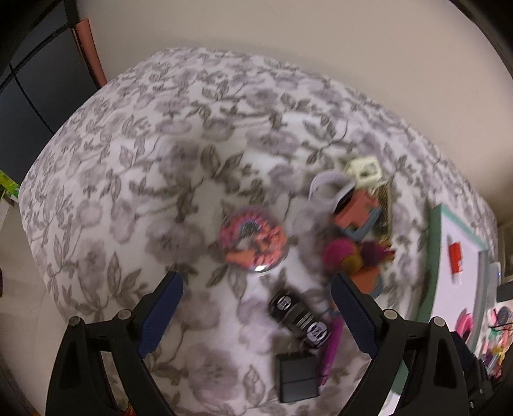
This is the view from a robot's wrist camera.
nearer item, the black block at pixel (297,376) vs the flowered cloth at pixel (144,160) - The black block.
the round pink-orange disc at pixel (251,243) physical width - 6.8 cm.
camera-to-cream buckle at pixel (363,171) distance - 22.8 cm.
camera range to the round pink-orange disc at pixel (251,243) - 18.8 cm.
